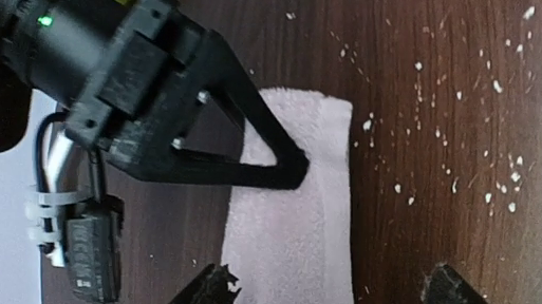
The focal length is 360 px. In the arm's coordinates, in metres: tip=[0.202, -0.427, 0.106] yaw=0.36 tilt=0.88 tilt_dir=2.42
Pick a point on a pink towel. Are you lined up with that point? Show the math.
Pink towel: at (294, 260)
Spot straight below the gripper: (415, 253)
Error right in the image ≈ -0.044 m
Error up in the image ≈ 0.000 m
Image right, in the arm's axes = (cos(yaw), sin(yaw)) = (cos(0.36), sin(0.36)) = (0.936, 0.352)
Image up, in the arm's axes = (-sin(yaw), cos(yaw)) = (-0.352, 0.936)
Move = error right * image right + error up * image up = -0.044 * (0.936, 0.352) + 0.000 * (-0.352, 0.936) = (-0.041, -0.015) m
Target = tip + move = (0.202, -0.427) + (-0.041, -0.015) = (0.161, -0.442) m
Length of the move = sqrt((-0.041)^2 + (-0.015)^2) = 0.044 m
Lined up (within 0.02 m)? 0.044 >= 0.02, so no
